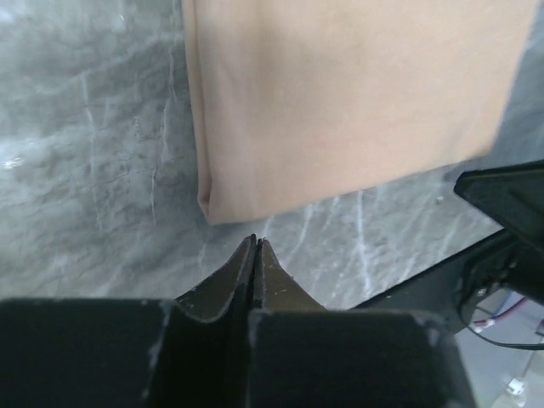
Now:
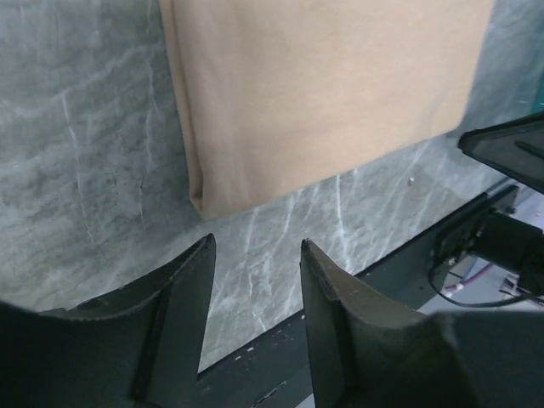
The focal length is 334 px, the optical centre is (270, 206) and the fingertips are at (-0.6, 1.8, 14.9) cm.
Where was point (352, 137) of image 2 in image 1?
[371, 154]
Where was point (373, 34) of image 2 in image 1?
[398, 50]
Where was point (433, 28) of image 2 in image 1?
[465, 46]
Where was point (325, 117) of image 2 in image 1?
[344, 132]
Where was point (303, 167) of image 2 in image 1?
[316, 181]
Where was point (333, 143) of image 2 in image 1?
[351, 158]
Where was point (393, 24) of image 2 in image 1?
[421, 40]
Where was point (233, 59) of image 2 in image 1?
[251, 63]
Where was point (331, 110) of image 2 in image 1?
[350, 125]
